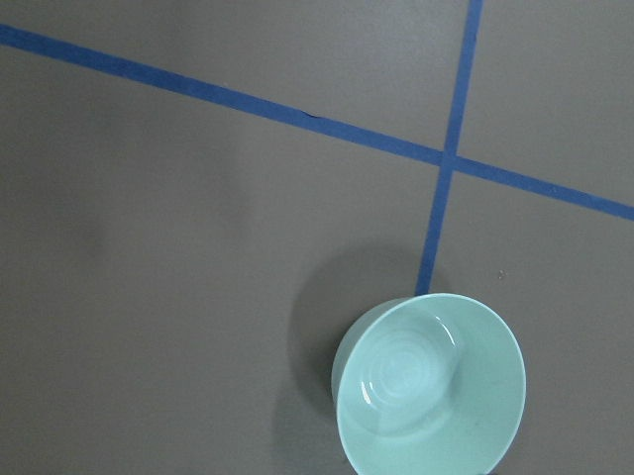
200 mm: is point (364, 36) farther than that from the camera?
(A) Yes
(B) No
(A)

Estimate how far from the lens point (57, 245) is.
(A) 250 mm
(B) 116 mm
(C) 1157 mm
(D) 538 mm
(A)

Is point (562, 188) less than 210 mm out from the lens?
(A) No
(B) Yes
(A)

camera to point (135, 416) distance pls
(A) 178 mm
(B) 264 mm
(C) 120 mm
(B)

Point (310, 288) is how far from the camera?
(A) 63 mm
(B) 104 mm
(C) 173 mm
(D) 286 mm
(D)

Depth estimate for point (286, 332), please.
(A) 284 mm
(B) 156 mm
(A)

